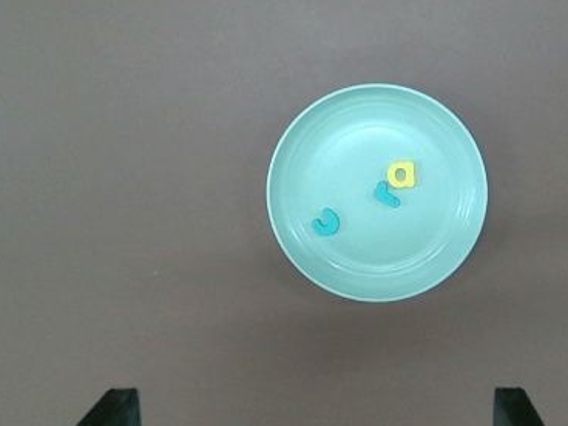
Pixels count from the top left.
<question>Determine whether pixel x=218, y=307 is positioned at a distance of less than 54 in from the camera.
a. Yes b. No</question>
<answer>a</answer>
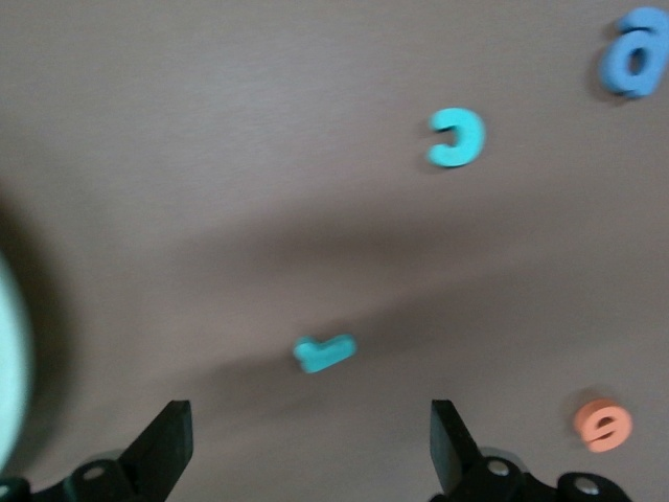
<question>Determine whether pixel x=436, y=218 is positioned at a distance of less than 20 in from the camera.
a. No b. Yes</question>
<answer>b</answer>
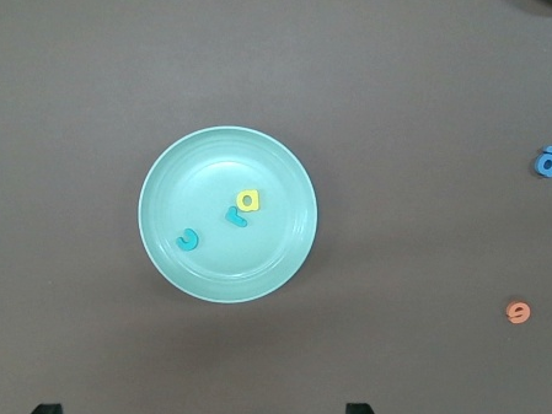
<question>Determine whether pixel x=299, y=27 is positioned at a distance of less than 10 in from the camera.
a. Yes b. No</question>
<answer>b</answer>
